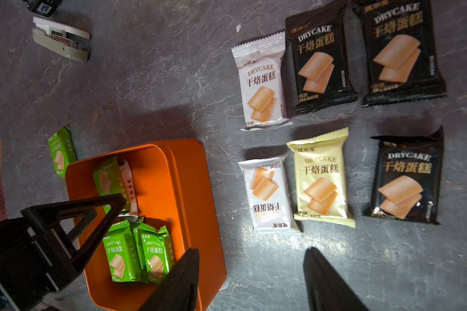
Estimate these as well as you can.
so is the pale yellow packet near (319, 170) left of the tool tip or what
no
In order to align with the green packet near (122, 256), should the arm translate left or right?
left
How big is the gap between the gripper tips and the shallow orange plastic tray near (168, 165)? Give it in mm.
131mm
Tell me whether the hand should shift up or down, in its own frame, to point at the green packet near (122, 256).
down
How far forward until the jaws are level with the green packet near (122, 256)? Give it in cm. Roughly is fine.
12cm
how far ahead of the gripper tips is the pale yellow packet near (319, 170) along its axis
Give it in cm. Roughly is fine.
9cm
